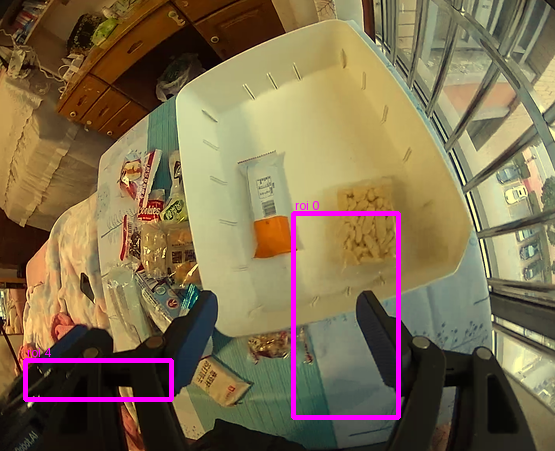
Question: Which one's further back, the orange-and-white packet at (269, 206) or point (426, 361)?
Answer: the orange-and-white packet at (269, 206)

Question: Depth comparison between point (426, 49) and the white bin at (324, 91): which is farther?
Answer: point (426, 49)

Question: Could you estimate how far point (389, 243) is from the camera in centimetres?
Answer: 21.7 centimetres

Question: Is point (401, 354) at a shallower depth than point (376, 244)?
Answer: yep

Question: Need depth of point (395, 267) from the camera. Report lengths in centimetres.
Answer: 24.1 centimetres

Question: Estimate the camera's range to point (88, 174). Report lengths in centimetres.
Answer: 120.8 centimetres

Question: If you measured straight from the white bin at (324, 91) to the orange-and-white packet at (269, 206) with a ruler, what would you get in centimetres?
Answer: 18.6 centimetres

